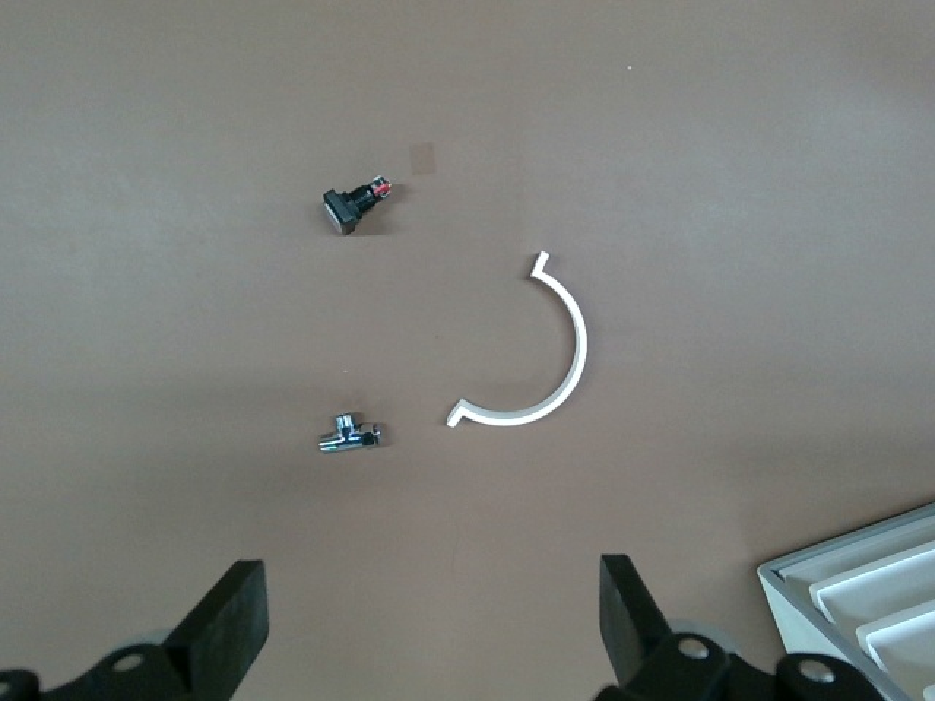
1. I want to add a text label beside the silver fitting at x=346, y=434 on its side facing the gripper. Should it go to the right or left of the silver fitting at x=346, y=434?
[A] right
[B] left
A
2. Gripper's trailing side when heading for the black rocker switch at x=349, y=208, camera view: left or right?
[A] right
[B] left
A
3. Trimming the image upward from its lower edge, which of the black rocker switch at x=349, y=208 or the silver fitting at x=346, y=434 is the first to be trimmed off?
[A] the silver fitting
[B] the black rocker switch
A
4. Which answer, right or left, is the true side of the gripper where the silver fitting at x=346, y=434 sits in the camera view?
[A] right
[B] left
B
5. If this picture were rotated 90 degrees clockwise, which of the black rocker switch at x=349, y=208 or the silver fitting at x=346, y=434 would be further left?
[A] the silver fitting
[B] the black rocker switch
A
